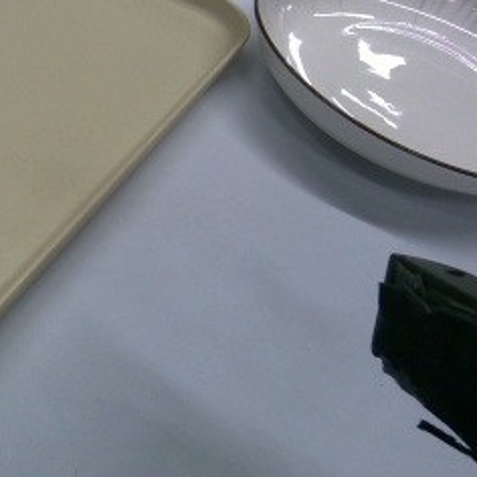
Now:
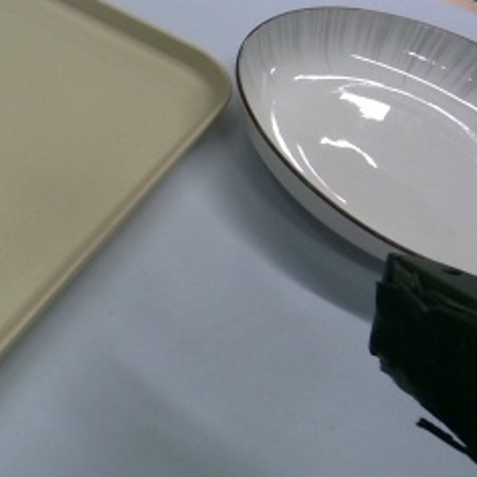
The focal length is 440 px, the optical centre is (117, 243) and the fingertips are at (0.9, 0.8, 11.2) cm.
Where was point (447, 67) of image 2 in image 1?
[458, 3]
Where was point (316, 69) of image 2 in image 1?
[329, 8]
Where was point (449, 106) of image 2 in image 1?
[461, 40]
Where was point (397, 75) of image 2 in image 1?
[409, 13]
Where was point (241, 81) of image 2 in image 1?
[260, 16]
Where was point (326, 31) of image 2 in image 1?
out of view
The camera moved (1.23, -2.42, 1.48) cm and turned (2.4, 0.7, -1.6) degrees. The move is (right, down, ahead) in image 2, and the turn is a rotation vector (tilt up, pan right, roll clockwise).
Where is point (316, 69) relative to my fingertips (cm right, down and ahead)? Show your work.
In image 1: (329, 8)
Lens distortion: small
Without the rotation = (329, 8) rotated by (-2.4, -0.7, 1.6) degrees = (324, 38)
Parallax in y = 38 - 69 = -31 px
Pixels from centre = 38 - 243 = -205 px
Depth = (focal length × move down - pixels from centre × move ahead) / parallax = (440 × (-2.42) - (-205) × 1.48) / (-31) = (-1064.8 - (-303.4)) / (-31) = -761.4 / (-31) = 24.6 cm
Right of the camera = (x - centre x) × depth / focal length = (316 - 117) × 24.6 / 440 = 11.1 cm
Down from the camera = (y - centre y) × depth / focal length = (69 - 243) × 24.6 / 440 = -9.7 cm
Offset = (right, down, depth) - fingertips = (11.1, -9.7, 24.6) - (0.9, 0.8, 11.2) = (10.2, -10.5, 13.4) cm
If I closed now, would that point be between the fingertips? no
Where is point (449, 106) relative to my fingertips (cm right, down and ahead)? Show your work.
In image 1: (461, 40)
Lens distortion: small
Without the rotation = (461, 40) rotated by (-2.4, -0.7, 1.6) degrees = (452, 73)
Parallax in y = 73 - 106 = -33 px
Pixels from centre = 73 - 243 = -170 px
Depth = (focal length × move down - pixels from centre × move ahead) / parallax = (440 × (-2.42) - (-170) × 1.48) / (-33) = (-1064.8 - (-251.6)) / (-33) = -813.2 / (-33) = 24.6 cm
Right of the camera ≈ 18.8 cm
Down from the camera ≈ -7.8 cm
Offset = (right, down, depth) - fingertips = (18.8, -7.8, 24.6) - (0.9, 0.8, 11.2) = (17.9, -8.6, 13.4) cm
If I closed now, would that point be between the fingertips? no
